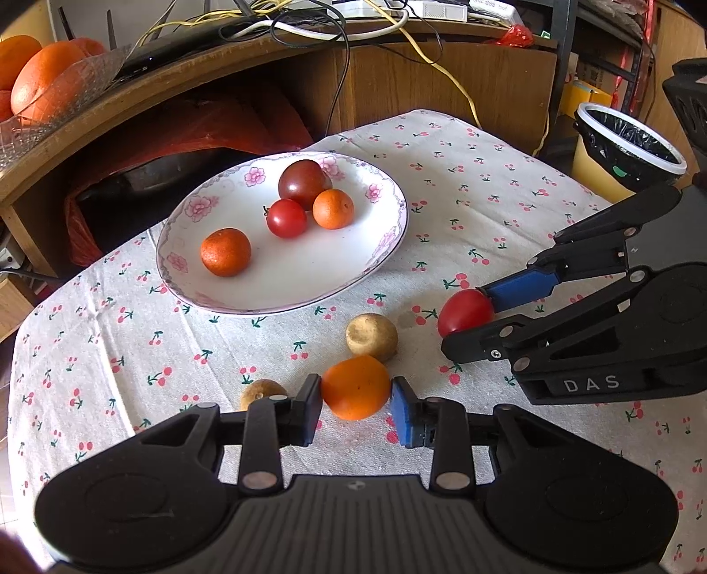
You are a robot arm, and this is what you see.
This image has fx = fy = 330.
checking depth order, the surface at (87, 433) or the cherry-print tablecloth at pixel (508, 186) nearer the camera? the surface at (87, 433)
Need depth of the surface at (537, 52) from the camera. 36 cm
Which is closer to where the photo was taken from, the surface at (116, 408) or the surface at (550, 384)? the surface at (550, 384)
